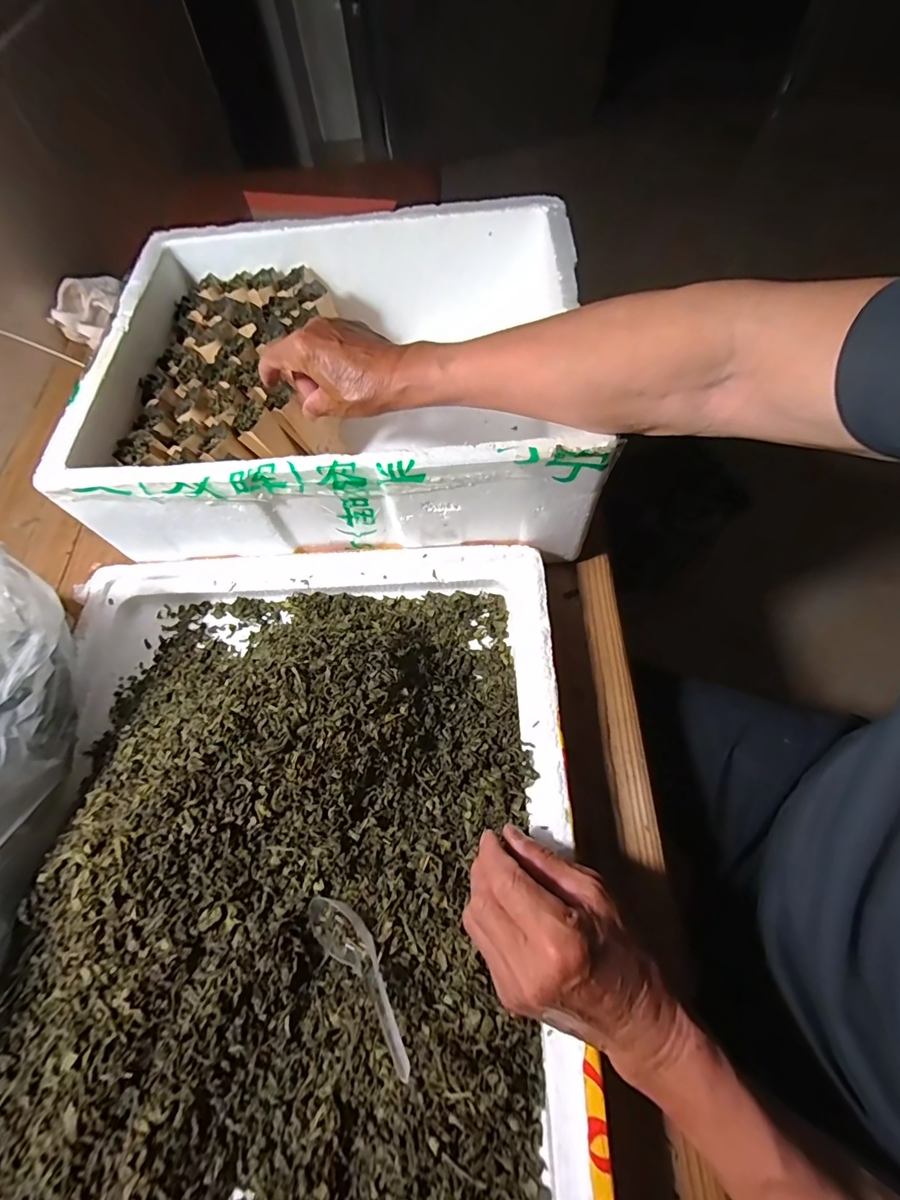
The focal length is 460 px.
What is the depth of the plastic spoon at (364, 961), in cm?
29.7
